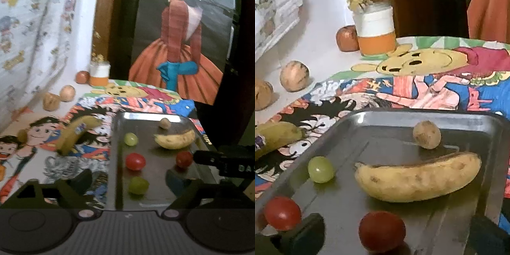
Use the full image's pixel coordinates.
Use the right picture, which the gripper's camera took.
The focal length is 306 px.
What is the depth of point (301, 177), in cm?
29.1
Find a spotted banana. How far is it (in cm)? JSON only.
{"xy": [418, 177], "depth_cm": 23.2}
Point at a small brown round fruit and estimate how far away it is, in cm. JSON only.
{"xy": [427, 134], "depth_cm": 29.4}
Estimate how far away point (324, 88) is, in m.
0.491
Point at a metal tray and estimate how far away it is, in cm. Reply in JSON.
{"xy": [495, 150], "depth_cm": 27.3}
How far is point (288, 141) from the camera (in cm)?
34.8
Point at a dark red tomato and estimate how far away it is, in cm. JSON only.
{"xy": [381, 230], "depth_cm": 19.7}
